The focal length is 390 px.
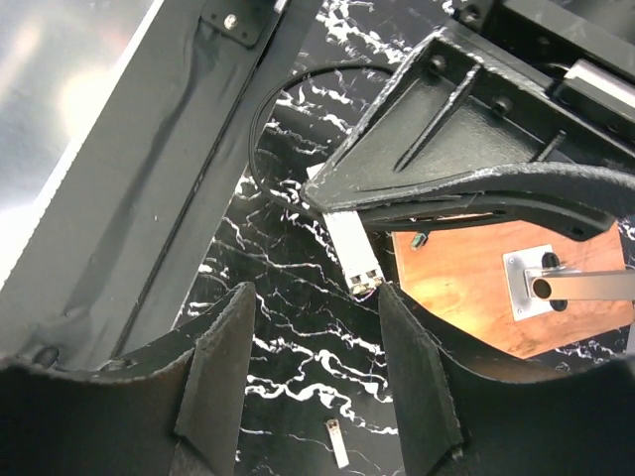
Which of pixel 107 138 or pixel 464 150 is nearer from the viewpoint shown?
pixel 464 150

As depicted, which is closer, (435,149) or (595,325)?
(435,149)

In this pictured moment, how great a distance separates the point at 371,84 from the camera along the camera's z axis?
53.6 cm

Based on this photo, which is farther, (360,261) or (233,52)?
(233,52)

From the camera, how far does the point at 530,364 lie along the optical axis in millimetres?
78

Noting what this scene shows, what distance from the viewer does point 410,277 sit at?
51.2 cm

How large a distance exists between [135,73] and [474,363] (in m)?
0.478

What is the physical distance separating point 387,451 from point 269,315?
0.234 metres

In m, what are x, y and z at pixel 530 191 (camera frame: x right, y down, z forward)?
(0.081, -0.020, 0.150)

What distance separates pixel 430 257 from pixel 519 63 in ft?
1.321

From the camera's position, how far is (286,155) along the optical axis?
0.484 m

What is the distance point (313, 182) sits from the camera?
0.155 metres

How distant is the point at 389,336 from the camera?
5.07 inches

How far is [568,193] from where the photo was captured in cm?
14.5

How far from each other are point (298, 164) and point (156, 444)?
44.6 centimetres

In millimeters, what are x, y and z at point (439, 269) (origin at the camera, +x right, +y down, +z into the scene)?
(160, 37, 528)

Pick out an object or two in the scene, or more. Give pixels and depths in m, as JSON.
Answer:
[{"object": "plug", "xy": [352, 249], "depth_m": 0.152}]

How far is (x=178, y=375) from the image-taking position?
0.070 m
